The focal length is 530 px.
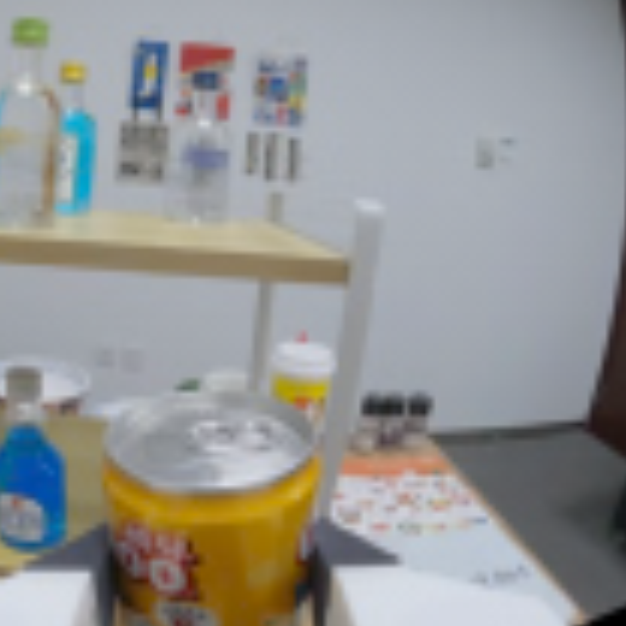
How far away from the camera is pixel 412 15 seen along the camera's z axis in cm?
200.2

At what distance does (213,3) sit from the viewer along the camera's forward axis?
1.784 metres

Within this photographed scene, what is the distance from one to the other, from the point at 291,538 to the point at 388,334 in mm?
2222

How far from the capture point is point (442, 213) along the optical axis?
2.239 metres

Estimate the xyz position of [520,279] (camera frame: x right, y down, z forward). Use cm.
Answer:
(102.6, -14.0, 243.4)

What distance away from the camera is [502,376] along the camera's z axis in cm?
253.7

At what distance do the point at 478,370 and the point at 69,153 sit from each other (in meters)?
2.438

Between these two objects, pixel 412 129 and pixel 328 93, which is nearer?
pixel 328 93

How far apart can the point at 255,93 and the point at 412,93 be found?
678 mm

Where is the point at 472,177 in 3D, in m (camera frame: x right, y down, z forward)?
(0.737, -0.583, 2.241)

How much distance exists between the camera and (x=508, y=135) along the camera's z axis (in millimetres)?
2247

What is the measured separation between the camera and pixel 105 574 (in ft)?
0.331

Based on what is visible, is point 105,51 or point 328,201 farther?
point 328,201

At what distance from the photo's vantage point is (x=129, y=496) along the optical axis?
94 millimetres

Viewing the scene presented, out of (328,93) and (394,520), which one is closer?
(394,520)

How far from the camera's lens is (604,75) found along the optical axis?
234.8 cm

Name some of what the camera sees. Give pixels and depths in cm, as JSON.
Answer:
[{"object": "orange drink can", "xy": [213, 550], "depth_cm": 9.3}]

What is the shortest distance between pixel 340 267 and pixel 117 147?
1.869 metres
